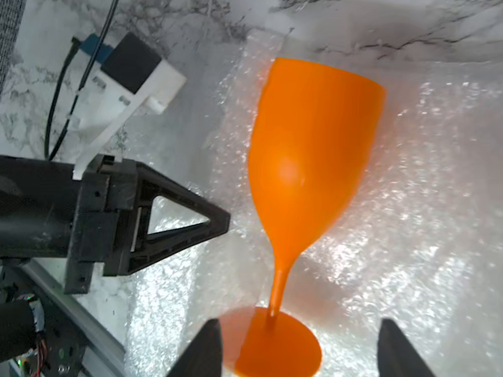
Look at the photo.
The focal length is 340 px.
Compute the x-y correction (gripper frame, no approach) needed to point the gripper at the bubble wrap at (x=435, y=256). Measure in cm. 9.3 centimeters right, 8.0 centimeters down
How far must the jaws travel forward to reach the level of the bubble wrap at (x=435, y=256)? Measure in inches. 4.7 inches
